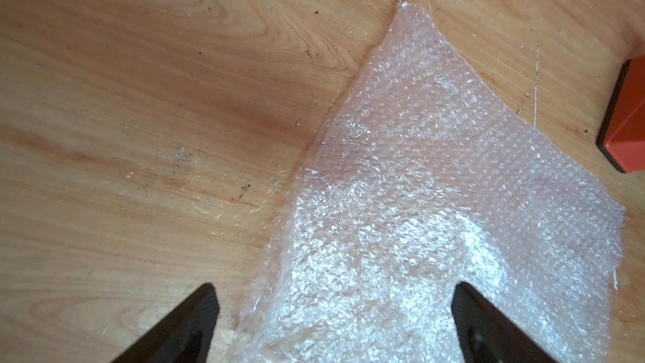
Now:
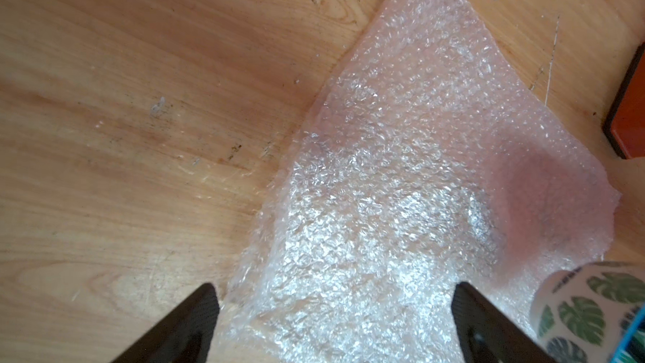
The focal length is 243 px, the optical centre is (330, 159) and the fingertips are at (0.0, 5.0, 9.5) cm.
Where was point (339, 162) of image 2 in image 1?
[338, 194]
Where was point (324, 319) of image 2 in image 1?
[331, 347]
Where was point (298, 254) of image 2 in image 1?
[304, 283]
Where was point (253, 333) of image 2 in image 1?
[264, 362]
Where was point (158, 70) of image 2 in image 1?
[179, 125]
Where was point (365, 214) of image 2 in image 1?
[365, 241]
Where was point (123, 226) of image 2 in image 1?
[148, 263]
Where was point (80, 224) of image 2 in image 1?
[111, 264]
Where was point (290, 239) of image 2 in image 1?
[295, 269]
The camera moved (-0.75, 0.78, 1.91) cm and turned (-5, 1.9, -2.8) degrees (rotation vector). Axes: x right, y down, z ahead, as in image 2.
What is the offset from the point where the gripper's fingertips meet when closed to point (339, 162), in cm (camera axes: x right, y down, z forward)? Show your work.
In image 1: (338, 194)
Lens distortion: small, but non-square pixels can throw off triangulation
Depth ≈ 18.5 cm
Right of the camera = (x − centre x) × depth / focal length = (339 − 330) × 18.5 / 243 = 0.7 cm
Down from the camera = (y − centre y) × depth / focal length = (162 − 159) × 18.5 / 243 = 0.2 cm
Offset = (right, down, depth) − fingertips = (0.7, 0.2, 18.5) − (0.0, 5.0, 9.5) = (0.7, -4.8, 9.0) cm
Is that point where the fingertips would close? no
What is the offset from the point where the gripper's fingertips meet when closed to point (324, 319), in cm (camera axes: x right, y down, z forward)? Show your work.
In image 1: (331, 347)
Lens distortion: small
Without the rotation = (331, 347) rotated by (5, -1.9, 2.8) degrees = (315, 315)
Disparity in x = 315 − 324 = -9 px, too small to triangulate
Depth ≈ 18.3 cm
Right of the camera ≈ -0.4 cm
Down from the camera ≈ 11.3 cm
Offset = (right, down, depth) − fingertips = (-0.4, 11.3, 18.3) − (0.0, 5.0, 9.5) = (-0.4, 6.3, 8.8) cm
Is that point where the fingertips would close? no
